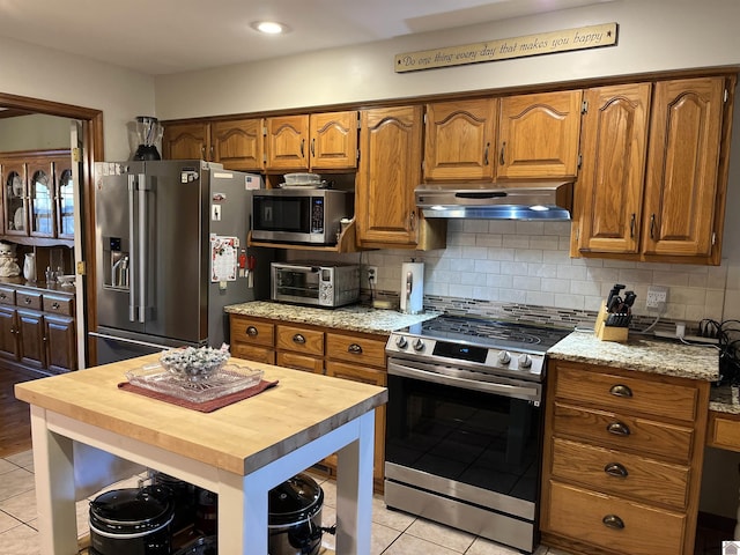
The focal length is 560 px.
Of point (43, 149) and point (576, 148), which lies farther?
point (43, 149)

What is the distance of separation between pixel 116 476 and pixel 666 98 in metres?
2.72

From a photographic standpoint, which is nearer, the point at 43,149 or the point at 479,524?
the point at 479,524

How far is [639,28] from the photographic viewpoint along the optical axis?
8.33ft

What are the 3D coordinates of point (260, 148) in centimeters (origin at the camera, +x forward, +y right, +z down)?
(372, -72, -85)

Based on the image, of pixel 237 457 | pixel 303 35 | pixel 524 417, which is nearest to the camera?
pixel 237 457

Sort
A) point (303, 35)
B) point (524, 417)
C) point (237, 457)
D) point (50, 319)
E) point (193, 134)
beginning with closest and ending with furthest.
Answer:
point (237, 457) → point (524, 417) → point (303, 35) → point (193, 134) → point (50, 319)

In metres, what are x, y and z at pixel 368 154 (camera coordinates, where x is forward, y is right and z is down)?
(3.32, -0.01, -0.73)

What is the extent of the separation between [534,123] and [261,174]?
185cm

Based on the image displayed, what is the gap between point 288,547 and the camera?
170 centimetres

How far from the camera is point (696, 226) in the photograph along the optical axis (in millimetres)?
2523

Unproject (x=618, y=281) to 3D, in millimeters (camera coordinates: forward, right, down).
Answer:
(2986, 1315, 21)

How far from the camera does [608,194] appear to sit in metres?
2.69

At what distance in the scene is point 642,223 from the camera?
2.64 meters

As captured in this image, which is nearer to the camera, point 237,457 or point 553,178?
point 237,457

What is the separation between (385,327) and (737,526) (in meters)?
1.79

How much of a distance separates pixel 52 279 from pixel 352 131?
358 cm

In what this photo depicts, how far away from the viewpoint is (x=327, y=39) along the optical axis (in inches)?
127

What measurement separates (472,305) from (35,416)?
237cm

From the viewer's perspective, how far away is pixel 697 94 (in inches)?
97.5

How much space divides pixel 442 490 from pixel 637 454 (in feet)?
3.06

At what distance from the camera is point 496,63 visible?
2867mm

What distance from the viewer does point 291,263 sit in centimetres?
372
